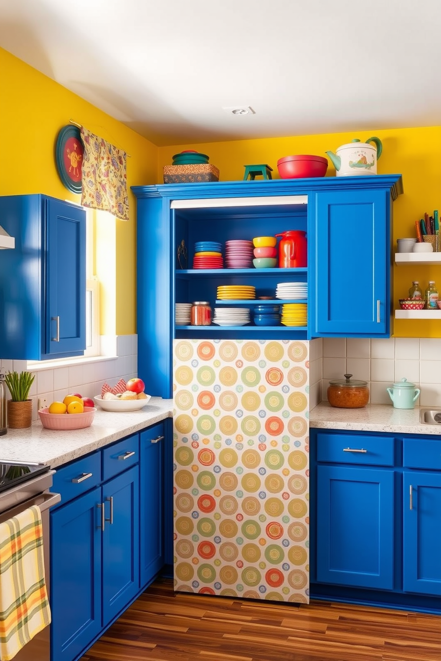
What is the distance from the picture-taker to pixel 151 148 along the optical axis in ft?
14.0

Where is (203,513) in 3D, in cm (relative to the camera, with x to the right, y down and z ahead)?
(-9, 97, 332)

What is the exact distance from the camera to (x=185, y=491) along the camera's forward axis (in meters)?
3.35

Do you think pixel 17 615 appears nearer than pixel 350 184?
Yes

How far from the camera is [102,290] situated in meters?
3.79

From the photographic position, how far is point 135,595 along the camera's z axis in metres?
3.14

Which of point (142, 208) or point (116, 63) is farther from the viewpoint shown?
point (142, 208)

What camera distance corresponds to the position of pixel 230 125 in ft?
12.8

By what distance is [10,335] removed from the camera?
2705mm

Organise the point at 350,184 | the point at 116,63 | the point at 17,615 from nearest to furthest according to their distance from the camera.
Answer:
the point at 17,615
the point at 116,63
the point at 350,184

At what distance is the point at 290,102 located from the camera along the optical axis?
3.45 meters

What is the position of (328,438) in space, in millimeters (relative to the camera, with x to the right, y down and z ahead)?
(567, 567, 3314)

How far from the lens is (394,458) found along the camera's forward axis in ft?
10.6

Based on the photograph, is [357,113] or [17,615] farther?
[357,113]

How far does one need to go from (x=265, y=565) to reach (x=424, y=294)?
1856 mm

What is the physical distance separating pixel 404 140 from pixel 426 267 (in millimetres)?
803

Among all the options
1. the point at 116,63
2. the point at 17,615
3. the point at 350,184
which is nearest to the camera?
the point at 17,615

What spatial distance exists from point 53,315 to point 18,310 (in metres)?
0.15

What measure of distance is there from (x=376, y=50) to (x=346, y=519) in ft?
7.51

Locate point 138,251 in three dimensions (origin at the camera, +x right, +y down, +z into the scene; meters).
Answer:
(-0.52, -0.51, 4.02)

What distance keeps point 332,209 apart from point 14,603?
257 cm

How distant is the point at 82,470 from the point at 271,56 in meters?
1.99

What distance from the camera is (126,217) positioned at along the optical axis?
12.4 ft
